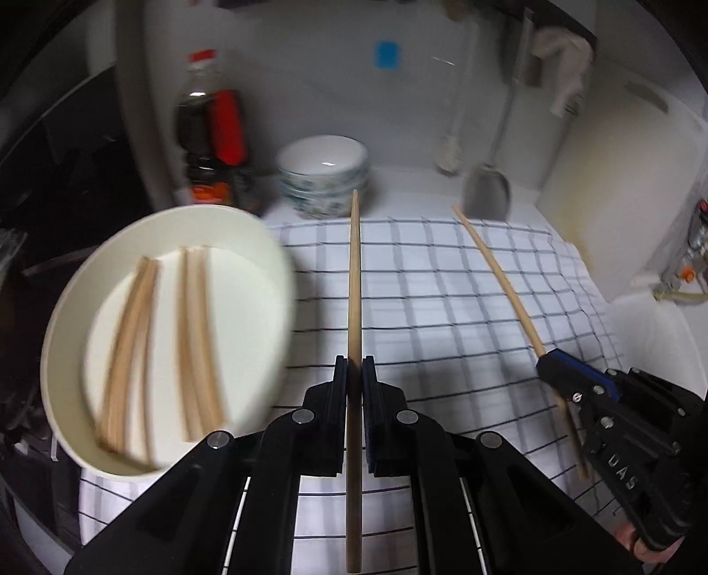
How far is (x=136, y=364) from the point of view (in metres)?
0.20

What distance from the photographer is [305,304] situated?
0.955 feet

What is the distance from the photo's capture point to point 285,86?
29.5 cm

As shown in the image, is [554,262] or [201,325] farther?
[554,262]

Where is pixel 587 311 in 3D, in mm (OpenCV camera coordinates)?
(365, 23, 308)

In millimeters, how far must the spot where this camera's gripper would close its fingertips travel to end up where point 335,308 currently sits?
161

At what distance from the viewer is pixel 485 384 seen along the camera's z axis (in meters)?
0.24

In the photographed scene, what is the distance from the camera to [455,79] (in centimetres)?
29.4

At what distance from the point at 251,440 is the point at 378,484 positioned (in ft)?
0.54

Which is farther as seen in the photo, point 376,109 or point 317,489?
point 376,109

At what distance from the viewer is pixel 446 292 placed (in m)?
0.31

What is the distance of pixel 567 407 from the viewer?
0.12m

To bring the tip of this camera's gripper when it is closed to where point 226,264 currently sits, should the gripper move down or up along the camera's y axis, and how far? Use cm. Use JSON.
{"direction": "up", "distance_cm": 7.1}

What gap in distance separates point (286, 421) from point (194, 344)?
197 millimetres

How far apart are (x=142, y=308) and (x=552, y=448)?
1.549ft

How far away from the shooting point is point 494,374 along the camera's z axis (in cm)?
25.0

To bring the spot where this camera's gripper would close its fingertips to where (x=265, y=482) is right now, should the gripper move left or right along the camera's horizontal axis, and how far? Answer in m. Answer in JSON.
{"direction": "left", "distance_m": 0.020}

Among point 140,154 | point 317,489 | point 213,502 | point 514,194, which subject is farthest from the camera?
point 514,194

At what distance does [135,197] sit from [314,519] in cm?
46.5

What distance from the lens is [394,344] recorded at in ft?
0.88

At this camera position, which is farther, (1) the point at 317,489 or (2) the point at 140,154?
(2) the point at 140,154

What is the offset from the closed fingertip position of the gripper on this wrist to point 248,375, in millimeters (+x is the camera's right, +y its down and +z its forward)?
(-90, 33, 81)

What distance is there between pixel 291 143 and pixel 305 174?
0.414 feet

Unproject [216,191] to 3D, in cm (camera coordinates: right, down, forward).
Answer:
(-17.6, -13.3, 29.6)

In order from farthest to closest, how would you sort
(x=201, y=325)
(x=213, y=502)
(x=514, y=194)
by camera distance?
(x=514, y=194), (x=201, y=325), (x=213, y=502)

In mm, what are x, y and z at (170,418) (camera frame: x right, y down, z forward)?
(-158, 105, 177)

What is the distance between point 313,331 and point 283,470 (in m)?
0.22
